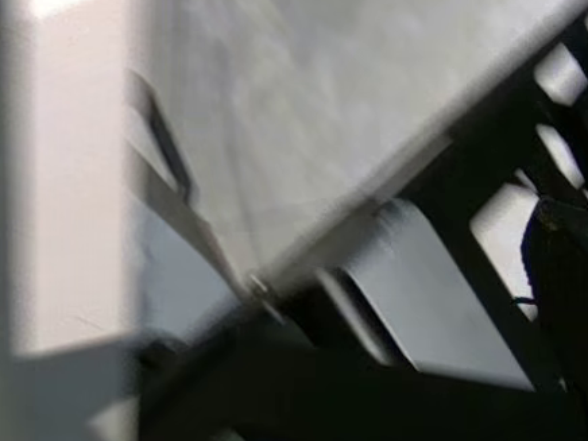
Estimate the true distance between the spot at (x=456, y=231) and the spot at (x=414, y=301).
[1] 19 mm
[2] 41 mm
=> 2
What is the distance between the spot at (x=372, y=305) and the spot at (x=394, y=99), measured point to point?
[1] 2154 mm
[2] 1036 mm
=> 2
Work out how far the spot at (x=505, y=174) is from the camera's viewpoint.
[1] 459 mm
[2] 905 mm
[3] 233 mm
=> 1
At what distance from the camera does the spot at (x=394, y=99) appear?
[1] 1416 mm
[2] 2256 mm
=> 1
Estimate how far from the lens the spot at (x=414, y=301) is.
[1] 1308 mm
[2] 744 mm
[3] 423 mm
=> 3
